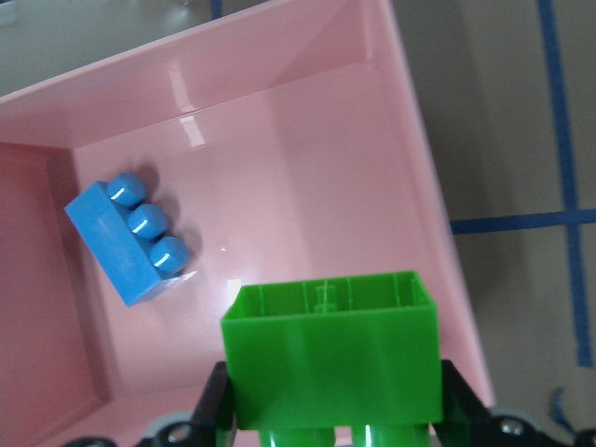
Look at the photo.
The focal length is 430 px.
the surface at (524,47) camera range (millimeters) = 303
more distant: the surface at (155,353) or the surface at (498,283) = surface at (155,353)
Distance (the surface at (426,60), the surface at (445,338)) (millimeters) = 198
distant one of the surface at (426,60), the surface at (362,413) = surface at (426,60)
